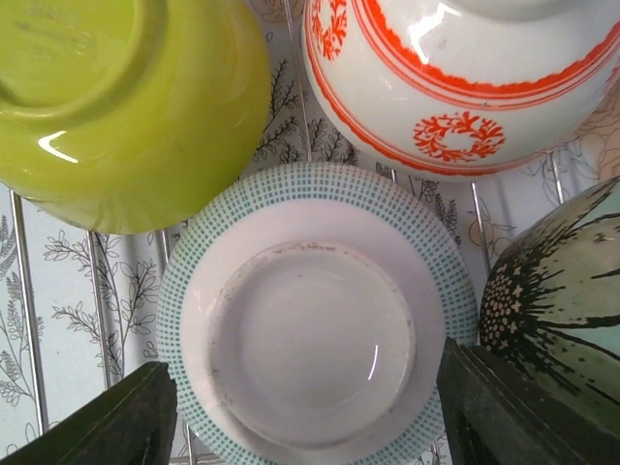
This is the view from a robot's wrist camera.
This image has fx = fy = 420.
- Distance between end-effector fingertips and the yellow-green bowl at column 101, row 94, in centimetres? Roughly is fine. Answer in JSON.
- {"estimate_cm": 9}
